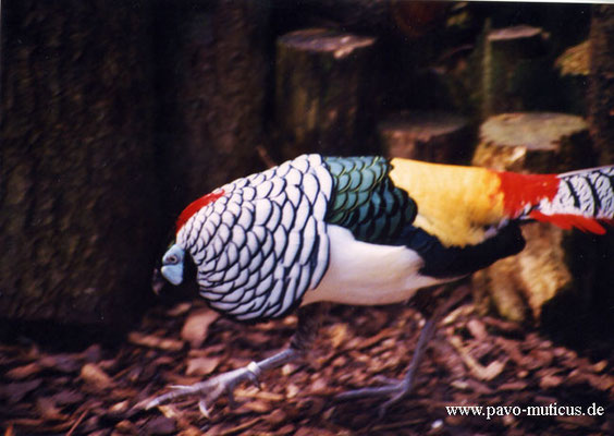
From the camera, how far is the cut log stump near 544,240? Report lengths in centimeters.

approximately 117.0 centimeters

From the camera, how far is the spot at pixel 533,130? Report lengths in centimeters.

approximately 115.6 centimeters

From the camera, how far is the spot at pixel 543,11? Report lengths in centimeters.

approximately 115.6 centimeters

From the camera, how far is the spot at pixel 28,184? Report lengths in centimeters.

approximately 112.2 centimeters

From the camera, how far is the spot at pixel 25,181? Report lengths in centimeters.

approximately 112.1 centimeters

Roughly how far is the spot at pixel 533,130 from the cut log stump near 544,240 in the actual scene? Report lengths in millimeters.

approximately 130 millimeters

